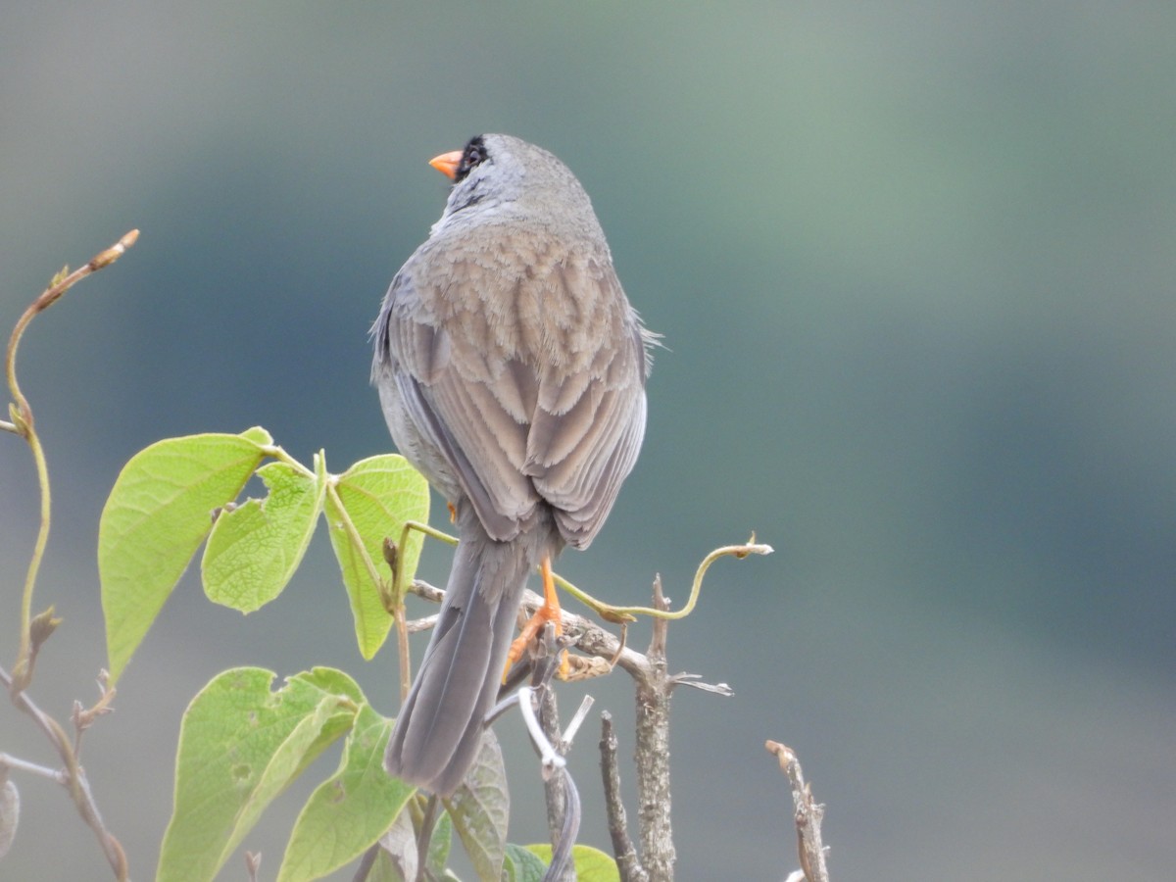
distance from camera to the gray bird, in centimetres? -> It's about 46 cm away.
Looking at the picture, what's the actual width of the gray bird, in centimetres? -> Around 7 cm, I'd say.
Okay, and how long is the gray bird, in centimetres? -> It's 17 cm long.
